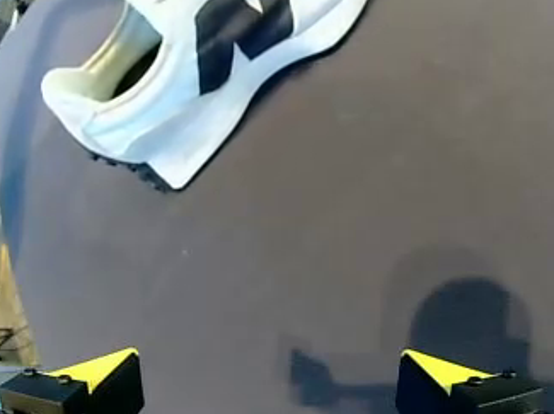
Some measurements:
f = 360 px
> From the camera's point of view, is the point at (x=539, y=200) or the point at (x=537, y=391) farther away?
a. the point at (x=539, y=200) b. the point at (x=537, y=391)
a. the point at (x=539, y=200)
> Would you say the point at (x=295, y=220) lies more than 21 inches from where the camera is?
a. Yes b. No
b. No
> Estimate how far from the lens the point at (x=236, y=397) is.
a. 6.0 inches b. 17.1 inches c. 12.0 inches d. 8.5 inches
d. 8.5 inches
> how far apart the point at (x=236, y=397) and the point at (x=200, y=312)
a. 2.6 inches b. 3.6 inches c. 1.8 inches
a. 2.6 inches
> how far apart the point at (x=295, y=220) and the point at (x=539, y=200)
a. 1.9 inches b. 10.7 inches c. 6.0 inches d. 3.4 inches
c. 6.0 inches
